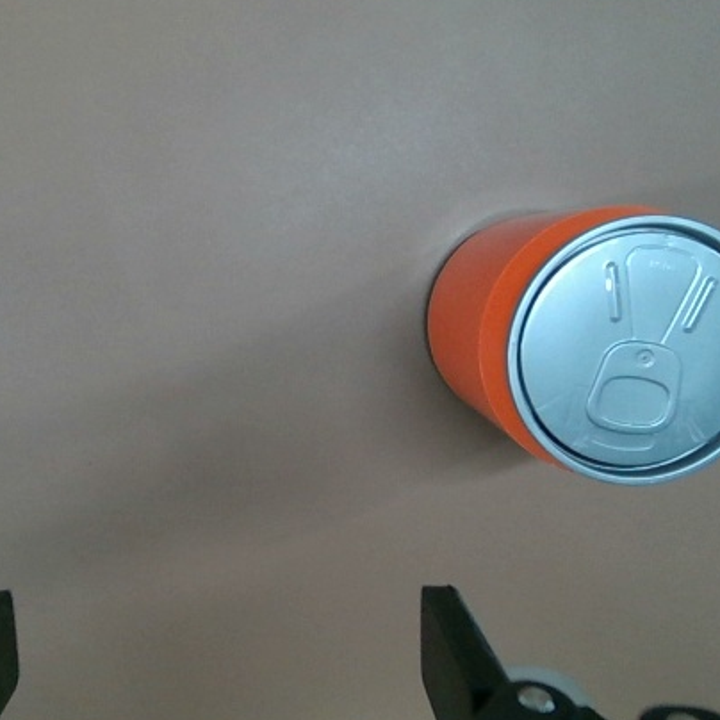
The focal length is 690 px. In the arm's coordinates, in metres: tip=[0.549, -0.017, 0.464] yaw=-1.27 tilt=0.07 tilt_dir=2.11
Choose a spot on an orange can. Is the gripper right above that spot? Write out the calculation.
Orange can: pixel (610, 334)
Where the gripper would land: (280, 344)
Error right in the image ≈ 0.205 m
Error up in the image ≈ 0.031 m
Image right, in the arm's axes = (cos(yaw), sin(yaw)) = (cos(-1.27), sin(-1.27)) = (0.296, -0.955)
Image up, in the arm's axes = (-sin(yaw), cos(yaw)) = (0.955, 0.296)
Move = error right * image right + error up * image up = 0.205 * (0.296, -0.955) + 0.031 * (0.955, 0.296) = (0.090, -0.187) m
Target = tip + move = (0.549, -0.017) + (0.090, -0.187) = (0.639, -0.204) m
Distance to move = sqrt(0.090^2 + (-0.187)^2) = 0.208 m
Lined up (within 0.02 m)? 0.208 >= 0.02, so no
